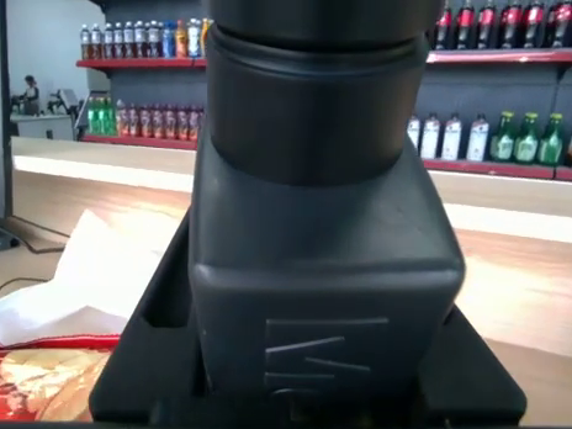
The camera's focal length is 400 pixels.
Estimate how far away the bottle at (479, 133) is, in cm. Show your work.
Actual size ≈ 17.8 cm
Edge pixels: (474, 160), (483, 114)
Size in pixels = √((483 − 474)² + (160 − 114)²) = 47 px
Depth = focal length × actual size / size in pixels = 400 × 17.8 / 47 = 151.5 cm
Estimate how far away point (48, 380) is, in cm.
19.5
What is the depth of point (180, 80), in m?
2.00
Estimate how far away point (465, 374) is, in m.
0.07
